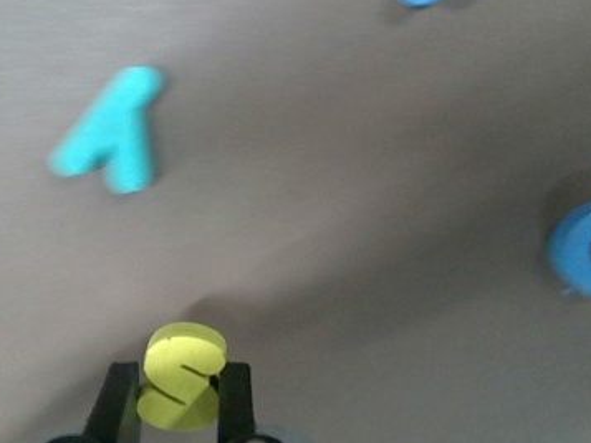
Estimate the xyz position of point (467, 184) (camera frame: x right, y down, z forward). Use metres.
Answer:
(0.044, -0.010, 0.174)

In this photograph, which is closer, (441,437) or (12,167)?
(12,167)

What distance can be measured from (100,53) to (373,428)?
0.421ft

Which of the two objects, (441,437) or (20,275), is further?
(441,437)

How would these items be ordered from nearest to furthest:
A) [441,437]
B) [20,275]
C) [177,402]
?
[177,402] < [20,275] < [441,437]

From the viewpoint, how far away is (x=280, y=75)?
6.42 inches

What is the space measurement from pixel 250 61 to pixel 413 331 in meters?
0.09

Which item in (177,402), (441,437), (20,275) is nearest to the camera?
(177,402)

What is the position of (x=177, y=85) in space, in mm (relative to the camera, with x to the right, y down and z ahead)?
(-30, -35, 162)

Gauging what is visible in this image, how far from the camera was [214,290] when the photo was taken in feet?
0.58

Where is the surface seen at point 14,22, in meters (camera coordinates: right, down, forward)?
(-0.073, -0.051, 0.154)

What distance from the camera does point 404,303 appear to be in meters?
0.18

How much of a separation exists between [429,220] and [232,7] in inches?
3.00

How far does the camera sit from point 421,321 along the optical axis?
183mm

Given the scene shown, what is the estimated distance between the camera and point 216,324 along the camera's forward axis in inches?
7.06

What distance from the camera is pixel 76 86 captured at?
0.524 feet

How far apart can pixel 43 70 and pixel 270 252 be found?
7.7 cm

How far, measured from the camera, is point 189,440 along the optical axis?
18.8 centimetres

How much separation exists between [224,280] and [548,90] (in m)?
0.10

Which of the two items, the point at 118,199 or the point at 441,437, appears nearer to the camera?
the point at 118,199

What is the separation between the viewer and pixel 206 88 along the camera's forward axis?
16.3 cm

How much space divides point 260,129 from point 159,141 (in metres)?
0.03

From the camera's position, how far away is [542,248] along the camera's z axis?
18.0 centimetres
